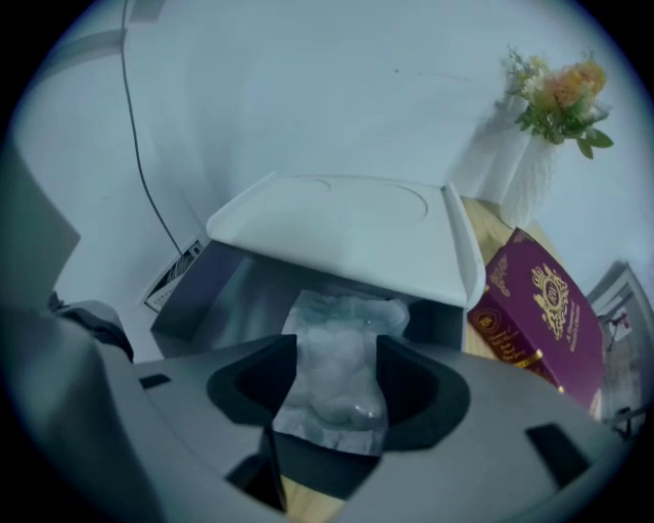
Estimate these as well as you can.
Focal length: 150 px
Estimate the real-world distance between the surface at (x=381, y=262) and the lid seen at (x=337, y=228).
4.6 centimeters
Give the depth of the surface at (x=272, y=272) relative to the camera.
17.9 centimeters
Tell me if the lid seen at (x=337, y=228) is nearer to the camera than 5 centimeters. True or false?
false
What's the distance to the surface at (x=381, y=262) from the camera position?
9.6 centimeters
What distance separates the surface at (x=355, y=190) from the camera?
15.6 centimeters
